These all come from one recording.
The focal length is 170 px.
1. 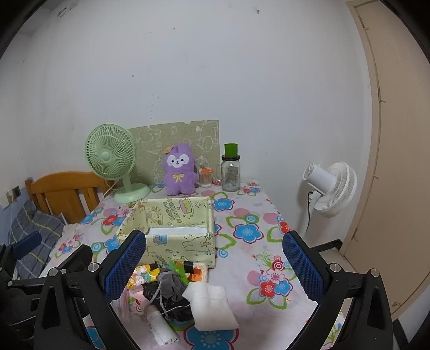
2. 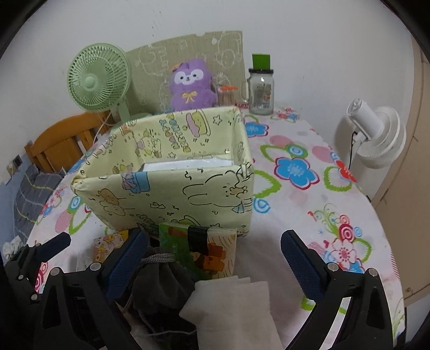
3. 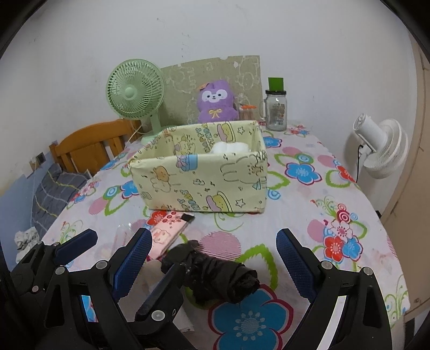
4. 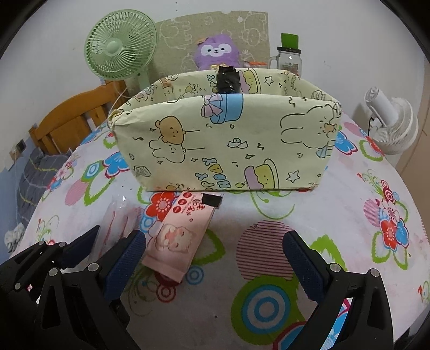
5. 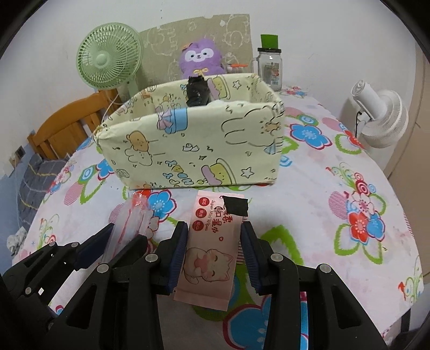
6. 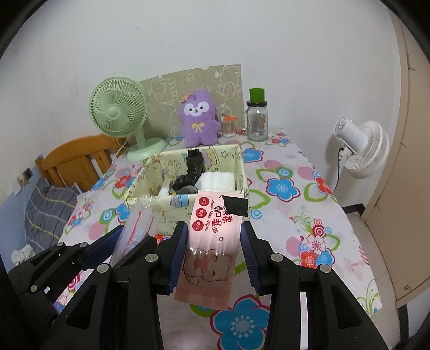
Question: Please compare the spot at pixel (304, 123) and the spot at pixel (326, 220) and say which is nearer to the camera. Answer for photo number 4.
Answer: the spot at pixel (304, 123)

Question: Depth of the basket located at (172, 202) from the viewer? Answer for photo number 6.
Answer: 8.9 inches

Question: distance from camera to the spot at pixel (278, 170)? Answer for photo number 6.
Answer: 16.0 inches

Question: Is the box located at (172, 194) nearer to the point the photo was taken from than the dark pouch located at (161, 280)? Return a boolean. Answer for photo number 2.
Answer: false

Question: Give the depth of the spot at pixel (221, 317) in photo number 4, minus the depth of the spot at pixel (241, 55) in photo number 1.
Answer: -18.8 inches

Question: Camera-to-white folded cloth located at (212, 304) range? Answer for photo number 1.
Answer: 8.2 inches

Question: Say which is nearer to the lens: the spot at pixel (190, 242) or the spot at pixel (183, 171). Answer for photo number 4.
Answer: the spot at pixel (190, 242)

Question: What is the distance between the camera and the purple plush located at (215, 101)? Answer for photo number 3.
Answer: 20.3 inches

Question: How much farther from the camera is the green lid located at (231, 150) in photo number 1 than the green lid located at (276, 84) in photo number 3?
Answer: 7.2 inches

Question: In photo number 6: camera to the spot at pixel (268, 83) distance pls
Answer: 21.5 inches

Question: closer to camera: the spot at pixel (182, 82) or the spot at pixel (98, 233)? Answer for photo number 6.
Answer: the spot at pixel (98, 233)

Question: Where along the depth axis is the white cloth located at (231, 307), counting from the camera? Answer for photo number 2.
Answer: 3.5 inches

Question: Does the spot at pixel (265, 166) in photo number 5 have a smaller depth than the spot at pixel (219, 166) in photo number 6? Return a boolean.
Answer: true

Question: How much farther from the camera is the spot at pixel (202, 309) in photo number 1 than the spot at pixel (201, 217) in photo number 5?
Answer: 2.5 inches

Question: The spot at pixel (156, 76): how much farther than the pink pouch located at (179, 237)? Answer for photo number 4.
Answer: 14.6 inches

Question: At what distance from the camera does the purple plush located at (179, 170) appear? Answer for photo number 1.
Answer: 25.3 inches

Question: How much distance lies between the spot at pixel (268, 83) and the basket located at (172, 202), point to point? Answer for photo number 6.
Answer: 23.7 inches

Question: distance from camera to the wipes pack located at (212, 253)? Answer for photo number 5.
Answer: 4.3 inches

